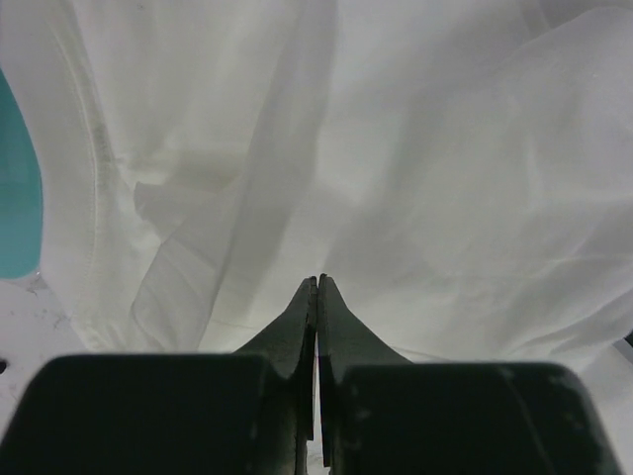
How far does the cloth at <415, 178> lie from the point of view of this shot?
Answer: 18.2 cm
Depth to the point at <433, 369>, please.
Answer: 3.3 cm
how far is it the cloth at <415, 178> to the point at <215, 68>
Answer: 10.8 cm
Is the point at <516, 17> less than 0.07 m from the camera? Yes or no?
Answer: no
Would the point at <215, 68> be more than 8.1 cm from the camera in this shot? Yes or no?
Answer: yes
